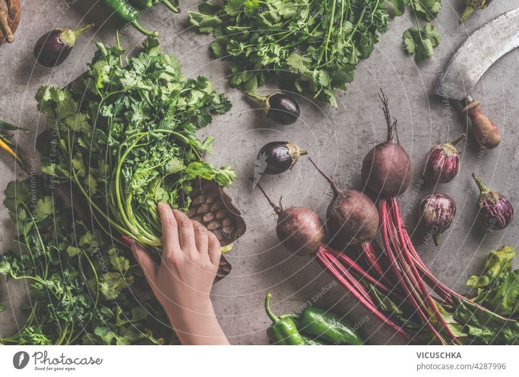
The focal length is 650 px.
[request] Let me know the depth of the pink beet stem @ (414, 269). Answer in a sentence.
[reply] The pink beet stem @ (414, 269) is at a depth of 32.7 in.
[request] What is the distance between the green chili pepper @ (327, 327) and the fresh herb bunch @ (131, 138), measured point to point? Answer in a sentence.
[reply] The segment joining the green chili pepper @ (327, 327) and the fresh herb bunch @ (131, 138) has a length of 13.8 in.
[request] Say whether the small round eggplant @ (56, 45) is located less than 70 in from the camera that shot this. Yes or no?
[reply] Yes
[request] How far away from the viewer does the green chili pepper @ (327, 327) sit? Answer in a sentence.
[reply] The estimated depth of the green chili pepper @ (327, 327) from the camera is 33.4 in.
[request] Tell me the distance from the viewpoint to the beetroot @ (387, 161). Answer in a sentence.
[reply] Relative to the camera, the beetroot @ (387, 161) sits at a depth of 32.5 in.
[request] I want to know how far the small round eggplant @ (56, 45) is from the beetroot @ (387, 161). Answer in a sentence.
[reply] The Euclidean distance from the small round eggplant @ (56, 45) to the beetroot @ (387, 161) measures 17.6 in.
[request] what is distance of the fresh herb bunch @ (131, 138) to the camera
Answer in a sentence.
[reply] The camera sees the fresh herb bunch @ (131, 138) at a depth of 29.8 in.
